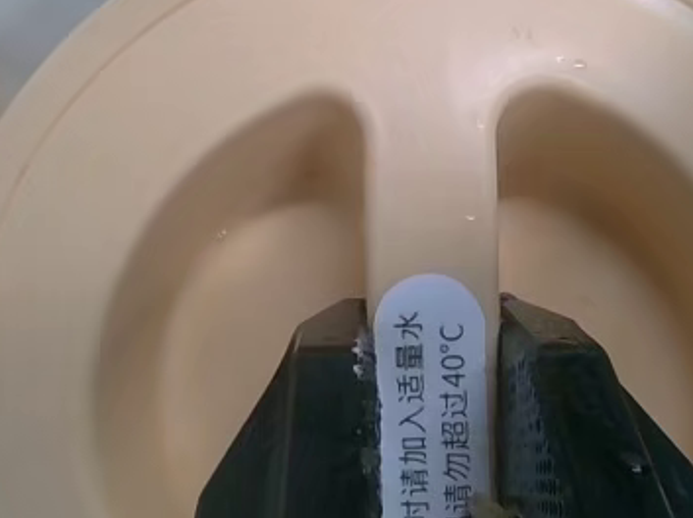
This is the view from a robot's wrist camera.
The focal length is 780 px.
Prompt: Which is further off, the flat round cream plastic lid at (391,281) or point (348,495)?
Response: flat round cream plastic lid at (391,281)

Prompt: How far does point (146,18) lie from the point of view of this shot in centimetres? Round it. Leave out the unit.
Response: 11

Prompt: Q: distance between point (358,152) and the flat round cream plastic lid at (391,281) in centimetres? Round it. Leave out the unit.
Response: 2

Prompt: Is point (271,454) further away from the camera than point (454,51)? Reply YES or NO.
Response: NO

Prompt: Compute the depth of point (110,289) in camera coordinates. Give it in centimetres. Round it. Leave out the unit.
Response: 10

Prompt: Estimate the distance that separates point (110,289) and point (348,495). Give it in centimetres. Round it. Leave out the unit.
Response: 5

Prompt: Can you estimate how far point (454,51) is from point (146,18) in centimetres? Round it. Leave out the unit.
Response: 4

